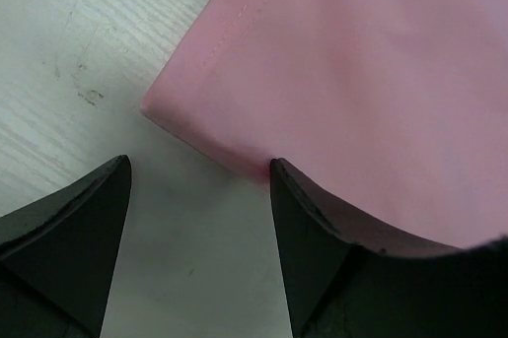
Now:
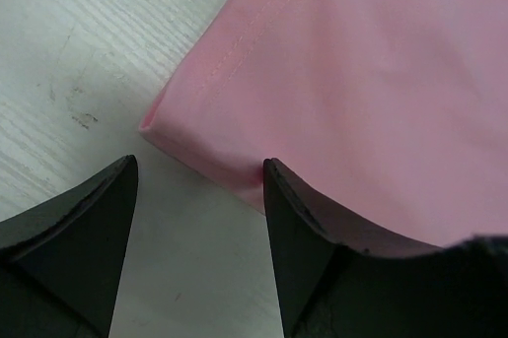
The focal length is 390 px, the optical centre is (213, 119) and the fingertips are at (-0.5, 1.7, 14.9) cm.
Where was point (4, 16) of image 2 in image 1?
out of view
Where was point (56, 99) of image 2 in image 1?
[62, 76]
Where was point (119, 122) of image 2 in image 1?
[125, 98]
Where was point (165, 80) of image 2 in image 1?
[169, 53]
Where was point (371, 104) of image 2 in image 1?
[387, 70]
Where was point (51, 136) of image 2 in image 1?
[59, 114]
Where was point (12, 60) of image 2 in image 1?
[17, 39]
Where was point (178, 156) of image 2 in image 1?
[179, 134]
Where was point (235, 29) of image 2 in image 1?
out of view
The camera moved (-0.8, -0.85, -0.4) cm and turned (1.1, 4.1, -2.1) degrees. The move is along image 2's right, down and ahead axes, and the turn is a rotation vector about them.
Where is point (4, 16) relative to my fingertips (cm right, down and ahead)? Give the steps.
In image 1: out of view, so can't triangulate
Estimated depth ≈ 14.6 cm
Right of the camera ≈ -8.0 cm
Down from the camera ≈ -3.9 cm
From the fingertips = (right, down, depth) - fingertips = (-8.0, -3.9, 14.6) - (-0.5, 1.7, 14.9) = (-7.5, -5.6, -0.3) cm
Between the fingers? no
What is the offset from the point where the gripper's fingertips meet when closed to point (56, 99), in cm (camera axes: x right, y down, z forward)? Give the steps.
In image 1: (62, 76)
Lens distortion: small
Without the rotation = (62, 76) rotated by (-1.1, -4.1, 2.1) degrees = (31, 76)
Disparity in x = 31 - 56 = -25 px
Pixels from centre = 31 - 213 = -182 px
Depth = (focal length * move right - pixels from centre * move ahead) / disparity = (390 * (-0.8) - (-182) * (-0.4)) / (-25) = (-312 - 72.8) / (-25) = -384.8 / (-25) = 15.4 cm
Right of the camera = (x - centre x) * depth / focal length = (56 - 213) * 15.4 / 390 = -6.2 cm
Down from the camera = (y - centre y) * depth / focal length = (99 - 119) * 15.4 / 390 = -0.8 cm
From the fingertips = (right, down, depth) - fingertips = (-6.2, -0.8, 15.4) - (-0.5, 1.7, 14.9) = (-5.7, -2.5, 0.5) cm
Between the fingers? no
